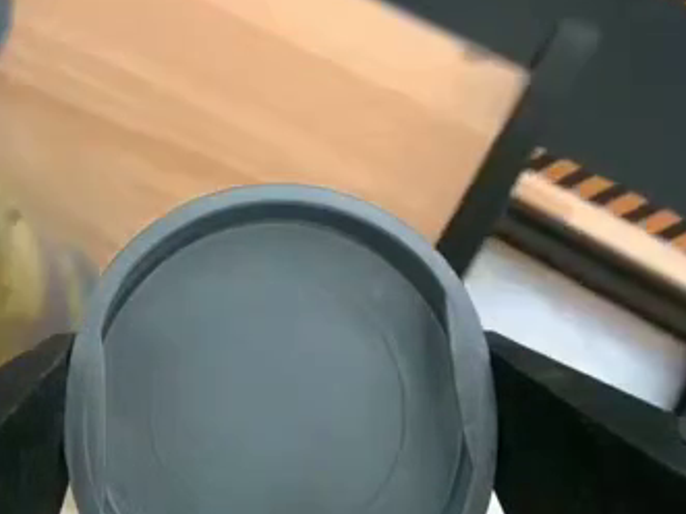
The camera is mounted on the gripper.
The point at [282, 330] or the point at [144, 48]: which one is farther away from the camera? point at [144, 48]
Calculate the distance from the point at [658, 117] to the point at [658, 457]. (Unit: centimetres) 139.4
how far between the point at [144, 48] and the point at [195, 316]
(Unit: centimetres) 16.5
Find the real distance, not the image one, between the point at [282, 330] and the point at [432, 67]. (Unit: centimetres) 16.3
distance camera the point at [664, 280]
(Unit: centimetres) 36.8
